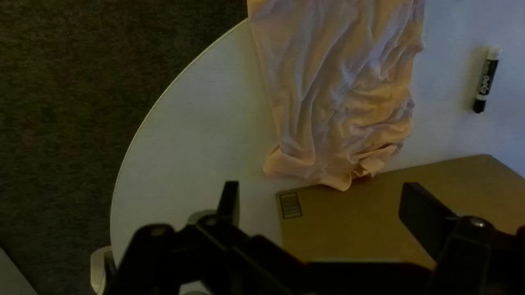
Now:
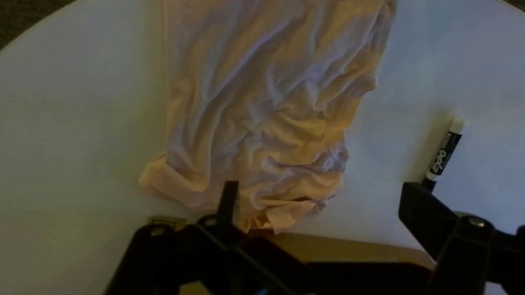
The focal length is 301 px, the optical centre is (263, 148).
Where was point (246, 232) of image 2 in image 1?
[349, 183]
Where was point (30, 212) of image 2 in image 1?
[189, 217]
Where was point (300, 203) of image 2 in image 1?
[384, 149]
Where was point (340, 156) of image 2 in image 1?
[408, 106]
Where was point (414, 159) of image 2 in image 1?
[465, 88]
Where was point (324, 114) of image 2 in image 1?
[387, 80]
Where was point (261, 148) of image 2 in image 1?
[346, 119]
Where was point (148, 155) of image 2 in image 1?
[265, 151]
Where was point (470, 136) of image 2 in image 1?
[505, 57]
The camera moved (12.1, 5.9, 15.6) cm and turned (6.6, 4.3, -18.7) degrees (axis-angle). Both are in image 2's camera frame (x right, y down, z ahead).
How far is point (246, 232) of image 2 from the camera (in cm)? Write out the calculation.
Match in image 1: (349, 183)
Lens distortion: small
With the camera's turn undone = (349, 183) rotated by (-6.6, -4.3, 18.7) degrees = (306, 240)
Disparity in x = 306 - 246 = 60 px
Pixels from centre = 306 - 263 = 43 px
Depth = (focal length × move right - pixels from centre × move ahead) / disparity = (301 × 12.1 - 43 × 15.6) / 60 = (3642.1 - 670.8) / 60 = 2971.3 / 60 = 49.5 cm
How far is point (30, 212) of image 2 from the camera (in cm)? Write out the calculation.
Match in image 1: (189, 217)
Lens distortion: small
With the camera's turn undone = (189, 217) rotated by (-6.6, -4.3, 18.7) degrees = (137, 223)
Disparity in x = 137 - 30 = 107 px
Pixels from centre = 137 - 263 = -126 px
Depth = (focal length × move right - pixels from centre × move ahead) / disparity = (301 × 12.1 - (-126) × 15.6) / 107 = (3642.1 - (-1965.6)) / 107 = 5607.7 / 107 = 52.4 cm
